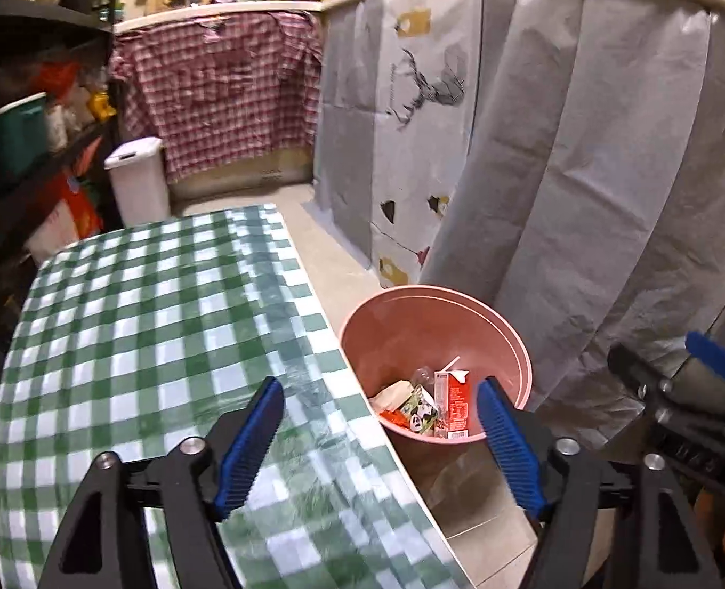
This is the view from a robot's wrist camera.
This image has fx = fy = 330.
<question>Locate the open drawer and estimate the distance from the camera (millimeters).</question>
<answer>I don't see the open drawer anywhere in the frame.</answer>
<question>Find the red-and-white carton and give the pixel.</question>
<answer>x=453, y=402</answer>
